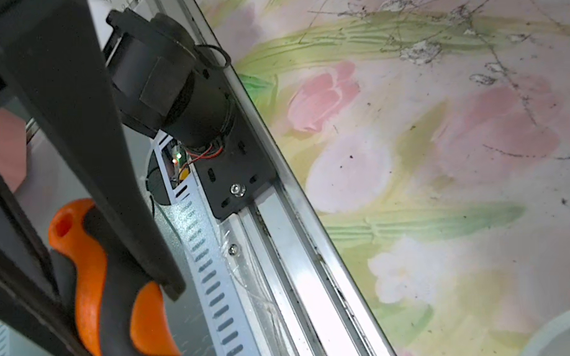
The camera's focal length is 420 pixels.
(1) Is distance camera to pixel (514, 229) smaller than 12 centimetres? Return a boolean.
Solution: False
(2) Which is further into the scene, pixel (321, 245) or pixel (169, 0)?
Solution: pixel (169, 0)
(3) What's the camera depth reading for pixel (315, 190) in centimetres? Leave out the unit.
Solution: 36.0
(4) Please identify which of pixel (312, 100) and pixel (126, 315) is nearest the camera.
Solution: pixel (126, 315)
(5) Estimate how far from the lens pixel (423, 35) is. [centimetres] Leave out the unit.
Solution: 35.6
